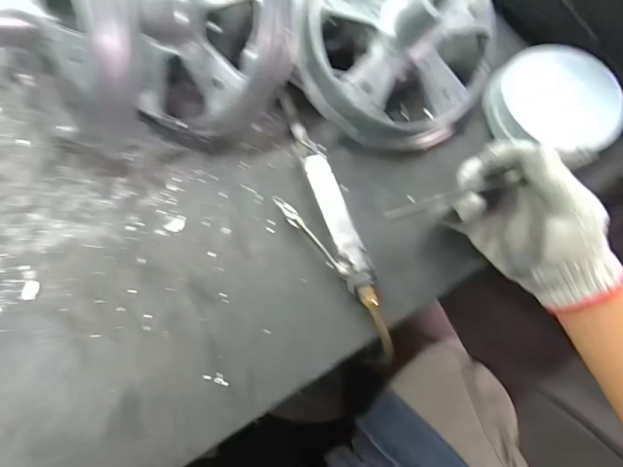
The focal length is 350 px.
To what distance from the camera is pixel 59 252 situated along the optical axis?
0.35 m

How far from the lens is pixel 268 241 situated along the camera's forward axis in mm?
359

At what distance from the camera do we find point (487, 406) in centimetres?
40.8

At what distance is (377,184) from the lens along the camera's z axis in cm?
37.3

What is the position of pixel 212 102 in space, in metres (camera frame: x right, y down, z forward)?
(-0.091, -0.120, 0.326)

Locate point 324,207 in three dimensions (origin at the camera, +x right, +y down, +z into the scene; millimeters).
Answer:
(12, -25, 342)

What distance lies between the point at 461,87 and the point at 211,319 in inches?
13.37

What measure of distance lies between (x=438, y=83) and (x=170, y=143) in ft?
0.94

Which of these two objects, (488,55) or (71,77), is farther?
(488,55)

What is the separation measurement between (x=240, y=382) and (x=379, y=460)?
0.21 m

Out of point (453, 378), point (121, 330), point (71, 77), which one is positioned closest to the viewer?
point (71, 77)

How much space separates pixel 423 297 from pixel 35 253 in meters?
0.39

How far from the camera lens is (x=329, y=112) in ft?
1.15

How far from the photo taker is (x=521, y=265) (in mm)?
323

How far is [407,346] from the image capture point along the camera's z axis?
42.7cm

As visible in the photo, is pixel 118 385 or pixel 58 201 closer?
pixel 118 385

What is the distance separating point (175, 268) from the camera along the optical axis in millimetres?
349

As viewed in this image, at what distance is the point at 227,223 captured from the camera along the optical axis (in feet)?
1.18

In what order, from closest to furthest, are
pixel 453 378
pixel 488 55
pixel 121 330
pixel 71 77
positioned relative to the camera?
pixel 71 77, pixel 121 330, pixel 488 55, pixel 453 378

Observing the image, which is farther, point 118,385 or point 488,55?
point 488,55

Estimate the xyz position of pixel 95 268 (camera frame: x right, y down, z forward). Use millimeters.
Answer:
(-212, 35, 347)

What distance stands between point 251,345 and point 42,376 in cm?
18.9
